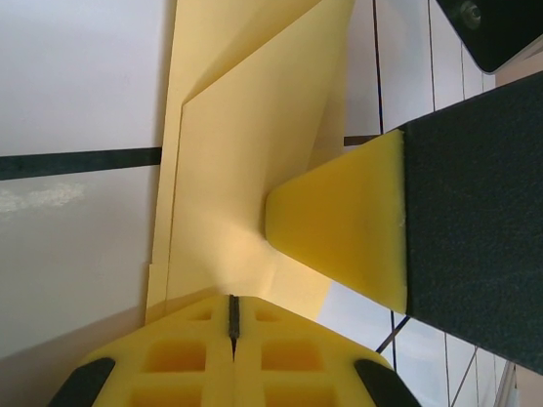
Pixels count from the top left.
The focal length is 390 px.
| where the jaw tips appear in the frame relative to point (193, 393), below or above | above |
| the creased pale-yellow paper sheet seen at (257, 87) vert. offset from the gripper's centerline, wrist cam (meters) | 0.045 up |
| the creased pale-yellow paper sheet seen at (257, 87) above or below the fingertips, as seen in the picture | above |
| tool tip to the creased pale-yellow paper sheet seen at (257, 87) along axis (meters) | 0.044 |
